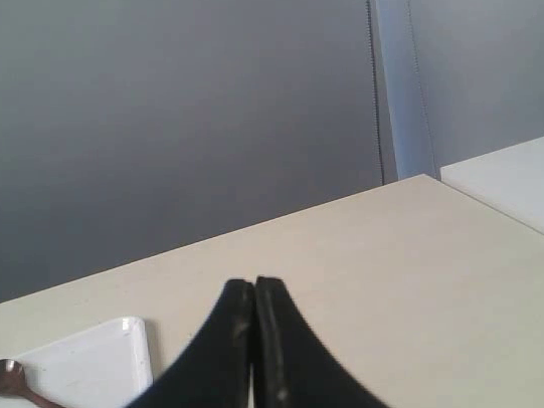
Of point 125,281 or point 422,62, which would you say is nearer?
point 125,281

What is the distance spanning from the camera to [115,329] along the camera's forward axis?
21.01 inches

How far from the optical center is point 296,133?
3.155ft

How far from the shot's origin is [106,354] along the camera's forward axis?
1.641 ft

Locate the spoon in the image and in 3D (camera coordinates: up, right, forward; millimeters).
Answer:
[23, 391], at (-176, -234, 474)

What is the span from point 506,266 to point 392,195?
21.9cm

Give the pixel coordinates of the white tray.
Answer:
(89, 367)

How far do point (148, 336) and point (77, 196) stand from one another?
1.395ft

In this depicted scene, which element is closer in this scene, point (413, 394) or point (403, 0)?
point (413, 394)

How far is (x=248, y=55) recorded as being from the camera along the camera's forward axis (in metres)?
0.87

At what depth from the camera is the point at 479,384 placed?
378 mm

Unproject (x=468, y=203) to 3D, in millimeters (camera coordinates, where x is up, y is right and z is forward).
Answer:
(1, 245, 631)

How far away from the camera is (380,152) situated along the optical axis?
1040 millimetres

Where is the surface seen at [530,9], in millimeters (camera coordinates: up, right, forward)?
(290, 384, 742)

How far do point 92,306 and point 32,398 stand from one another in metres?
0.15

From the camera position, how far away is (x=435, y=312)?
46.0 centimetres

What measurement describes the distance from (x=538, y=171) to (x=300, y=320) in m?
0.67

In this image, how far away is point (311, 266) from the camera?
571 millimetres

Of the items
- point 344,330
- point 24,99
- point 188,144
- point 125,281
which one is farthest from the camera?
point 188,144
